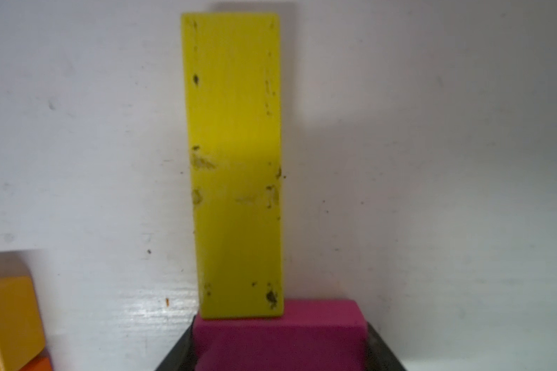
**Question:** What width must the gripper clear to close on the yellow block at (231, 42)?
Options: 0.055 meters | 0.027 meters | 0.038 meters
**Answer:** 0.027 meters

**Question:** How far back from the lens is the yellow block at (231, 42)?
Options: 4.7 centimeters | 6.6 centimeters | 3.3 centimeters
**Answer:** 6.6 centimeters

